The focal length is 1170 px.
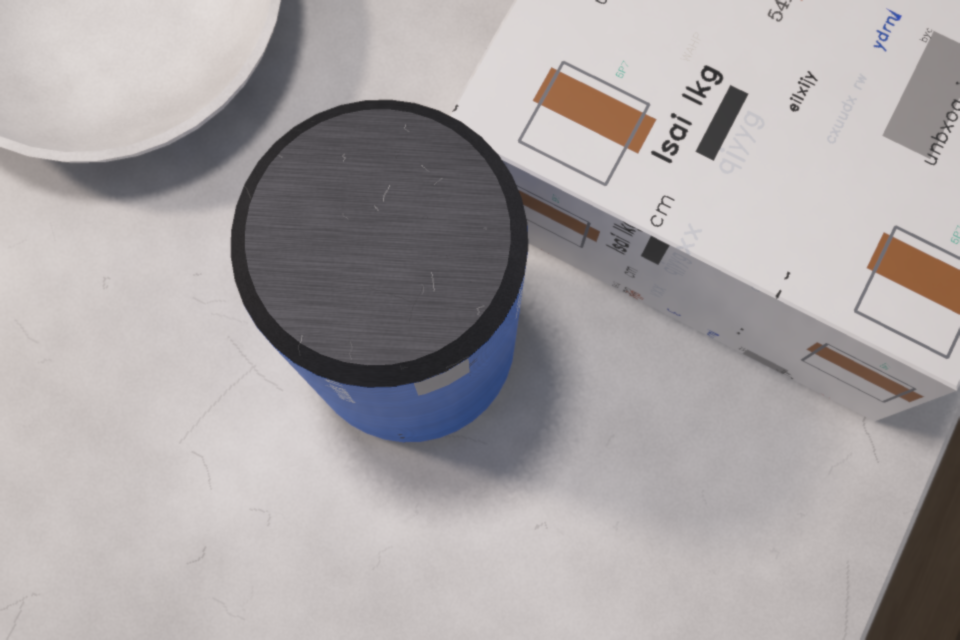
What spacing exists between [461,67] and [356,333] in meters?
0.169

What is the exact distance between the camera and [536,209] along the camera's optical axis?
34.2cm

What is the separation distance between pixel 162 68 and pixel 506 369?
157 millimetres

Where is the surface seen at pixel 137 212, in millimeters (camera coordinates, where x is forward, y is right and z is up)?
(383, -112, 35)

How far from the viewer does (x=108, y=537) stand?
36.1cm

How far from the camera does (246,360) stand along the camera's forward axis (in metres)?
0.372

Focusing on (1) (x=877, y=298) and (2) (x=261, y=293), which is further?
(1) (x=877, y=298)

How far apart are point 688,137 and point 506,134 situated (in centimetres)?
4.9

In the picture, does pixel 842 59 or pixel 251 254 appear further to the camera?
pixel 842 59

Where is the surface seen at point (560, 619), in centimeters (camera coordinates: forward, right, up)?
(35.6, 2.5, -9.1)

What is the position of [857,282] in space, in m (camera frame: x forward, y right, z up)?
(0.308, 0.100, 0.010)

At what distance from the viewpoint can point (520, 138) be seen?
317 millimetres

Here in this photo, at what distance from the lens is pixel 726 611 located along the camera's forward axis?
356mm

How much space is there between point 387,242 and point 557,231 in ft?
0.352

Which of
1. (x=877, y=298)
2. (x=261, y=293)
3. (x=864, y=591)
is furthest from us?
(x=864, y=591)

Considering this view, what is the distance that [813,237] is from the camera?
0.311 metres

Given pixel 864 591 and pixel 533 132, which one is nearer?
pixel 533 132

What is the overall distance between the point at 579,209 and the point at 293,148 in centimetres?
9.4

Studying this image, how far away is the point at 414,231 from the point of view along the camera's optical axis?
25.4cm

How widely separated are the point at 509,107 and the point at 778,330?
9.9 centimetres

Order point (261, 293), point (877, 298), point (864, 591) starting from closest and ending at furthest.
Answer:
point (261, 293) → point (877, 298) → point (864, 591)

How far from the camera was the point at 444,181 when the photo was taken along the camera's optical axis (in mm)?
257

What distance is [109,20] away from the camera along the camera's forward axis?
392 millimetres
